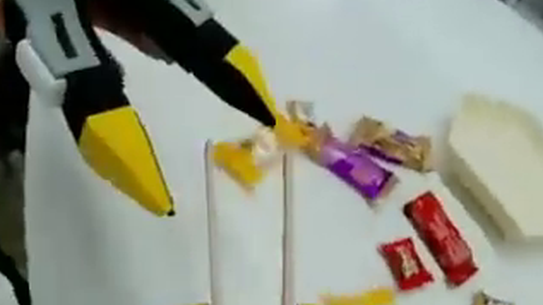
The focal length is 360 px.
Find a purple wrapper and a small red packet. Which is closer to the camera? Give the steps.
Purple wrapper: pixel (341, 158), depth: about 29.6 cm
Small red packet: pixel (410, 271), depth: about 22.9 cm
Comparison: 22.9 < 29.6
Closer to the camera: small red packet
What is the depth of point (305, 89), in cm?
38.3
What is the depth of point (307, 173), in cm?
30.1
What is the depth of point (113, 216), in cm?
24.7
